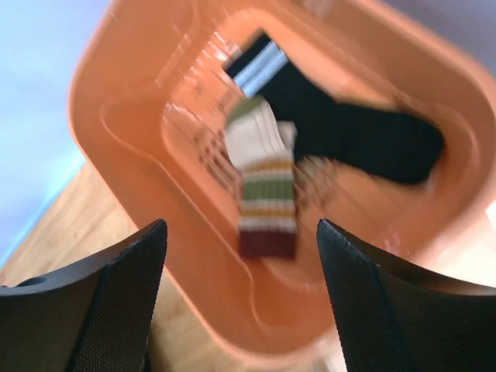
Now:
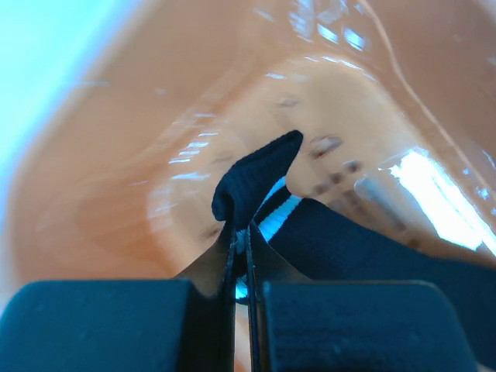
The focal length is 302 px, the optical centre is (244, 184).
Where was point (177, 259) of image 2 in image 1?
[178, 158]
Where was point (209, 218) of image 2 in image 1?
[196, 125]
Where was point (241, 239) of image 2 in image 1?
on the gripper
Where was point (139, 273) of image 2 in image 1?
[152, 159]
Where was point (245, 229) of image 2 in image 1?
on the gripper
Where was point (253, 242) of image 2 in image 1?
on the gripper
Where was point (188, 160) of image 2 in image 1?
[180, 91]
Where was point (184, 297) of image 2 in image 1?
on the gripper
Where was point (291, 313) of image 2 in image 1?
on the gripper
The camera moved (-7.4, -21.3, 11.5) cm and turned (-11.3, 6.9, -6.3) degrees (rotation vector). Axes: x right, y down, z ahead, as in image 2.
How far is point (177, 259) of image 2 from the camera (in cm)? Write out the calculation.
In image 1: (178, 158)
Lens distortion: small
Corrected for the turn = (178, 158) rotated by (11.3, -6.9, 6.3) degrees = (142, 84)
Shift in y = 84 - 259 = -175 px
Pixels from centre = 84 - 184 = -100 px
Depth = (focal length × move down - pixels from centre × move ahead) / shift = (302 × (-21.3) - (-100) × 11.5) / (-175) = (-6432.6 - (-1150)) / (-175) = -5282.6 / (-175) = 30.2 cm
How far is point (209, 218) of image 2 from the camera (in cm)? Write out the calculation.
In image 1: (196, 125)
Lens distortion: small
Corrected for the turn = (196, 125) rotated by (11.3, -6.9, 6.3) degrees = (164, 50)
Shift in y = 50 - 218 = -168 px
Pixels from centre = 50 - 184 = -134 px
Depth = (focal length × move down - pixels from centre × move ahead) / shift = (302 × (-21.3) - (-134) × 11.5) / (-168) = (-6432.6 - (-1541)) / (-168) = -4891.6 / (-168) = 29.1 cm
